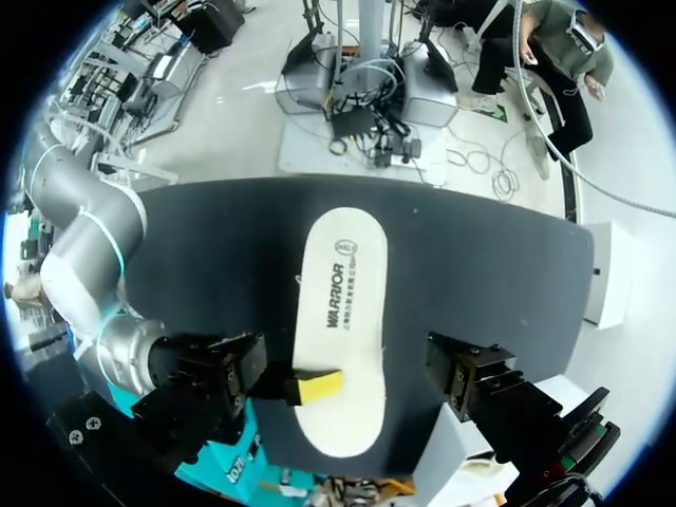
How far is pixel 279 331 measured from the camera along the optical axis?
0.342 m

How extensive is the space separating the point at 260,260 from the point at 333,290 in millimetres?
203

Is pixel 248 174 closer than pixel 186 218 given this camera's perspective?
No

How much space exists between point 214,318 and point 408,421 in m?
0.420

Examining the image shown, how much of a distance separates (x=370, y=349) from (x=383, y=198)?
0.219 m

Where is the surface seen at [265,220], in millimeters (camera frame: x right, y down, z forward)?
(-121, -61, 328)

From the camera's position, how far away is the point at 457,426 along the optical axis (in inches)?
10.19

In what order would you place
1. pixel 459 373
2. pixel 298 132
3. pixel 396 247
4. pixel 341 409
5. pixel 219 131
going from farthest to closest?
pixel 219 131 > pixel 298 132 > pixel 396 247 > pixel 341 409 > pixel 459 373

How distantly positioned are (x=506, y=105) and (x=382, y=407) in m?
1.756

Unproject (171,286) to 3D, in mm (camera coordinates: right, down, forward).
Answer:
(-353, 56, 356)

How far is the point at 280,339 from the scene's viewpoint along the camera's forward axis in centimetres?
34.3

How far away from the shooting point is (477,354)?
0.220 feet

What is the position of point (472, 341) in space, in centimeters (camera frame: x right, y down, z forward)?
(22.1, 14.1, 31.9)

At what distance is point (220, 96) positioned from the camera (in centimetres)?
104.0

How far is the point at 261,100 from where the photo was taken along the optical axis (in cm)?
102.7

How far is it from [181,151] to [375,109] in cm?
127.5

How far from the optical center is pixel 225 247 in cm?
33.8

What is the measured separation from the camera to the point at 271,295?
337 millimetres

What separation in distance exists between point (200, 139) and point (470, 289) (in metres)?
1.592

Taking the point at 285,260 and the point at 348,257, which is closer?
the point at 348,257

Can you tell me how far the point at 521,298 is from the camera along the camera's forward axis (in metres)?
0.306

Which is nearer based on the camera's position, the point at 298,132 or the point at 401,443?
the point at 401,443

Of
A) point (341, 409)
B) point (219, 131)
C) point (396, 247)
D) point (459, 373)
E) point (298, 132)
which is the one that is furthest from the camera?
point (219, 131)
